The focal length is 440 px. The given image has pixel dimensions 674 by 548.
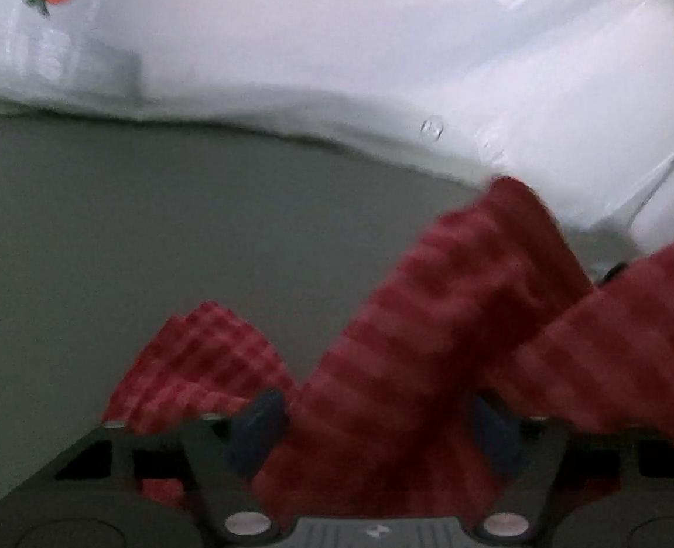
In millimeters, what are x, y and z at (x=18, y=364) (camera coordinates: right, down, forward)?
(-202, 53, 223)

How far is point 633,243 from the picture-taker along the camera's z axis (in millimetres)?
700

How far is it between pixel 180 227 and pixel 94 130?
140mm

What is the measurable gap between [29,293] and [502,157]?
1.852 feet

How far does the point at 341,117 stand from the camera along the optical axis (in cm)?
47.7

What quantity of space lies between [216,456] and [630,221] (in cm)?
86.6

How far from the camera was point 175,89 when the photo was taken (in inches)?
15.30

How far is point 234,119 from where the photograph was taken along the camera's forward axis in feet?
1.387

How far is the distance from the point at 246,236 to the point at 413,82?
0.855ft

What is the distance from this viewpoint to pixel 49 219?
287mm

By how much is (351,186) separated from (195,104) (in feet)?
0.591

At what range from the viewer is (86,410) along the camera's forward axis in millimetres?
230

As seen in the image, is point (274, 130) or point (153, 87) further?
point (274, 130)

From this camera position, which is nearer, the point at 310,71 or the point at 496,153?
the point at 310,71

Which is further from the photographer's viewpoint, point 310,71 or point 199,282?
point 310,71

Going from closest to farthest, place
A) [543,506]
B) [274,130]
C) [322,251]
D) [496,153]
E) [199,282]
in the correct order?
[543,506] → [199,282] → [322,251] → [274,130] → [496,153]

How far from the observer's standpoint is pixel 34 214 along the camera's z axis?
0.283 meters

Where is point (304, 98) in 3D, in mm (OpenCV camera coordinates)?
(-36, -184, 446)

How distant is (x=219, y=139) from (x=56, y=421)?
28.8 centimetres

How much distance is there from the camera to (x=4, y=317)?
9.22 inches

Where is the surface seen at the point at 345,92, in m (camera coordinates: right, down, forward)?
(0.006, -0.194, 0.451)

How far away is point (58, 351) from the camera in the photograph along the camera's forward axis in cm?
24.1

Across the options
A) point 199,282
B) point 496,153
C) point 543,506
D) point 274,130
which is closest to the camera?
point 543,506
